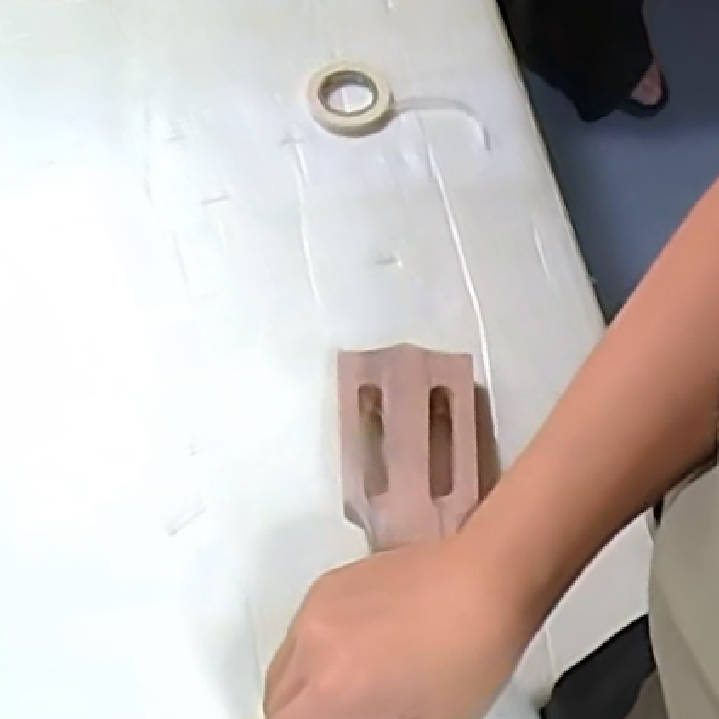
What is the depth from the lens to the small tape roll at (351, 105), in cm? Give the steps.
Opposite edges: (307, 100), (395, 100)
Physical size across the view ≈ 5.0 cm
Size in the image = 395 − 307 = 88 px
Focal length ≈ 1020 px
Distance = focal length × physical size / size in the image = 1020 × 5.0 / 88 = 58.0 cm
